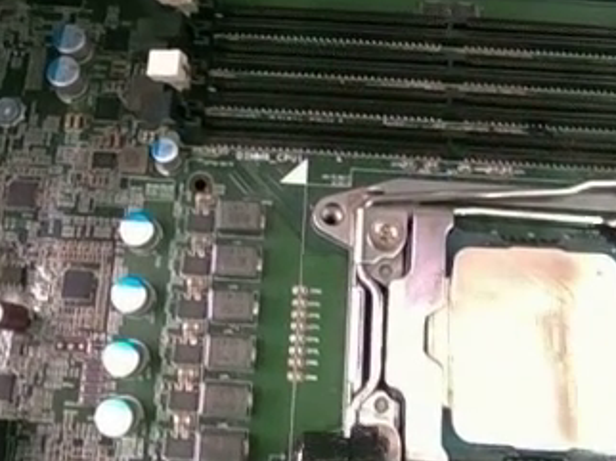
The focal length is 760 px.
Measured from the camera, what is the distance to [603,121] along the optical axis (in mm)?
186

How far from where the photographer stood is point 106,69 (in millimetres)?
190

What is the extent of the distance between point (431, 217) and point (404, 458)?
0.053 m

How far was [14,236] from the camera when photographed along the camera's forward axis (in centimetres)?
18.0

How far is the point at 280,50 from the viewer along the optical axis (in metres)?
0.187

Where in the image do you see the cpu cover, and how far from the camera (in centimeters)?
[525, 215], 17.8 centimeters

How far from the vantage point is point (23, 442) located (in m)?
0.171

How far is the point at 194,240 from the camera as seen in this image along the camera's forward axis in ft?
0.591

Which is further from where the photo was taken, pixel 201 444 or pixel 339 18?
pixel 339 18

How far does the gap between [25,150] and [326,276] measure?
0.080 m

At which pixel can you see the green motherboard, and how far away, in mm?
[75,278], 178 mm

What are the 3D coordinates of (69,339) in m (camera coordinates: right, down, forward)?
(-0.055, 0.025, 0.176)

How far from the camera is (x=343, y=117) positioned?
18.7 cm

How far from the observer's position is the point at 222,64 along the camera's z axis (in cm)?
18.6

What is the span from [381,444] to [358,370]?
17 mm

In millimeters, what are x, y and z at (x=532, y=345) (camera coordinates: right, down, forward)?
(49, 25, 170)

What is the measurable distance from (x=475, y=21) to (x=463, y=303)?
0.072 m
